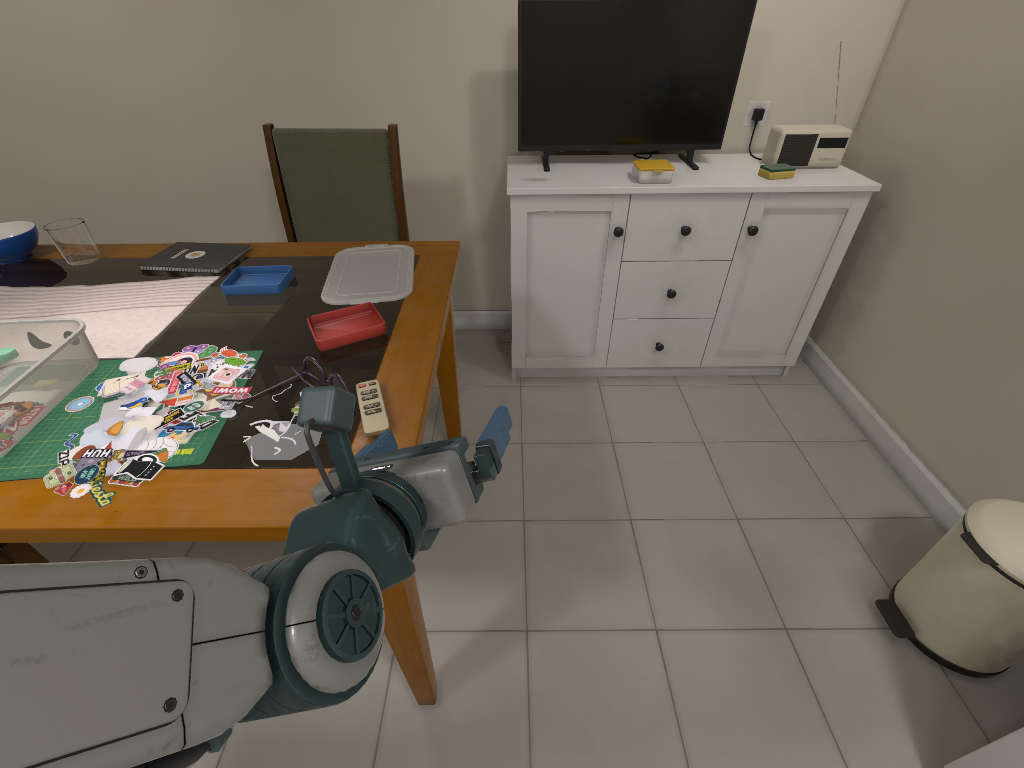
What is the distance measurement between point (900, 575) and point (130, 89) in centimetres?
298.3

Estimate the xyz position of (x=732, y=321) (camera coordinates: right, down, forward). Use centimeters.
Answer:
(86.1, -24.4, 184.3)

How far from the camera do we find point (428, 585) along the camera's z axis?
1312 millimetres

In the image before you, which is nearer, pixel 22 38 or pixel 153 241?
pixel 22 38

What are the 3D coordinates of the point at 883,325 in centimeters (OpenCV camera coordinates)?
(131.7, -20.7, 167.3)

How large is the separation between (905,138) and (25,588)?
2223 millimetres

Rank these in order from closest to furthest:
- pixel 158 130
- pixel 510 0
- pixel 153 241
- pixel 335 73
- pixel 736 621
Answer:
pixel 736 621 < pixel 510 0 < pixel 335 73 < pixel 158 130 < pixel 153 241

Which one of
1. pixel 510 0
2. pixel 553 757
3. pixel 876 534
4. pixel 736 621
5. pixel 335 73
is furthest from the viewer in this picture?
pixel 335 73

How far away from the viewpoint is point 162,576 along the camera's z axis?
0.553 feet

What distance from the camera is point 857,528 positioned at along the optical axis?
4.734 feet

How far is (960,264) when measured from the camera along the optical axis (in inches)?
54.49

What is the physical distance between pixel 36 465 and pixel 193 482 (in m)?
0.24

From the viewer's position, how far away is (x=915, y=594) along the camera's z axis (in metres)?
1.17

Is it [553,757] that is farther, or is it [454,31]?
[454,31]

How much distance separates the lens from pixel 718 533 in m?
1.43

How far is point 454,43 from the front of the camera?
5.375 ft

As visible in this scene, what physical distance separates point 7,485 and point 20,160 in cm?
204.7

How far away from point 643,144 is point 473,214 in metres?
0.73

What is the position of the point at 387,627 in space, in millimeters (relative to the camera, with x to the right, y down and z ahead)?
(-217, 425, 823)

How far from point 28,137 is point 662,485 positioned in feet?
8.87

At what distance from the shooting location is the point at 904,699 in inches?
42.86

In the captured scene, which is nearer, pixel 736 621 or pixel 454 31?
pixel 736 621

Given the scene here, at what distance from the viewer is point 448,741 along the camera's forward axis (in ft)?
3.39
